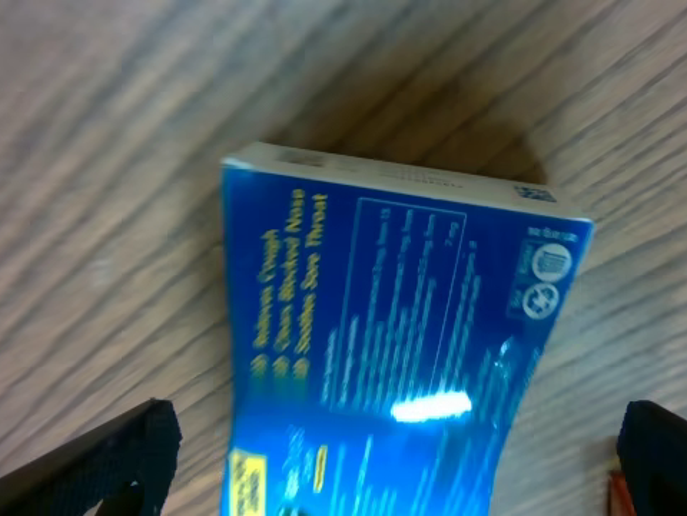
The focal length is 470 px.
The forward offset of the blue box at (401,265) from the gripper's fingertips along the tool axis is 2.2 centimeters.
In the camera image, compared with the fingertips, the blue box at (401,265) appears higher.
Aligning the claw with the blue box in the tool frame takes 0.2 centimeters to the right and 2.6 centimeters up.
